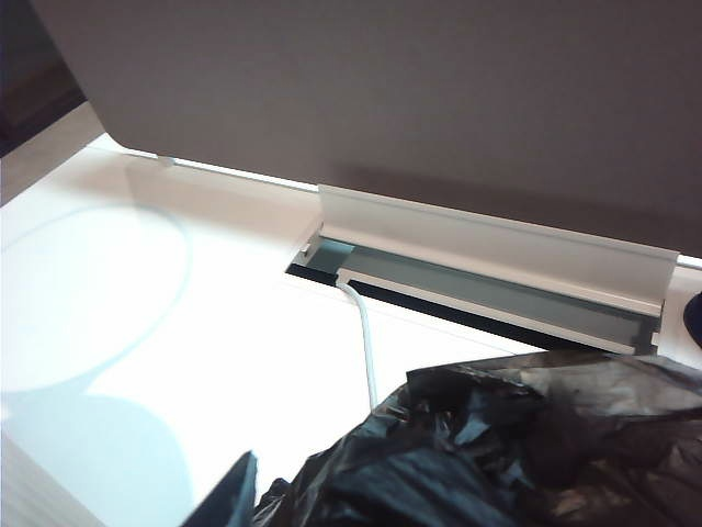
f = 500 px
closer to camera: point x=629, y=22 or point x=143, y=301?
Point x=629, y=22.

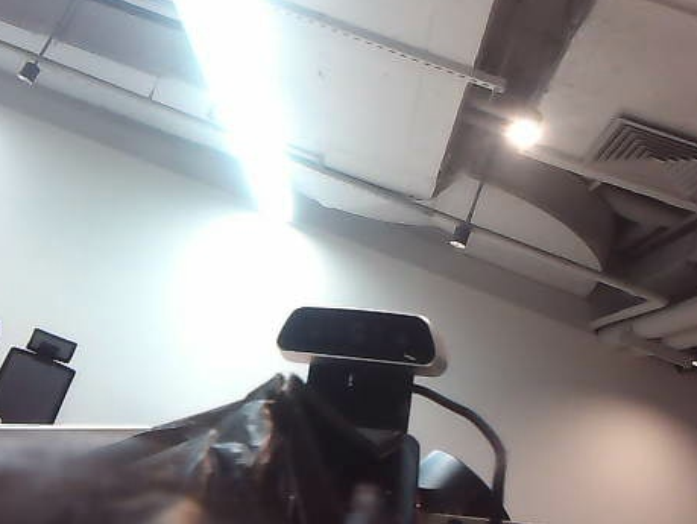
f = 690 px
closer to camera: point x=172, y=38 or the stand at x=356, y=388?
The stand at x=356, y=388.

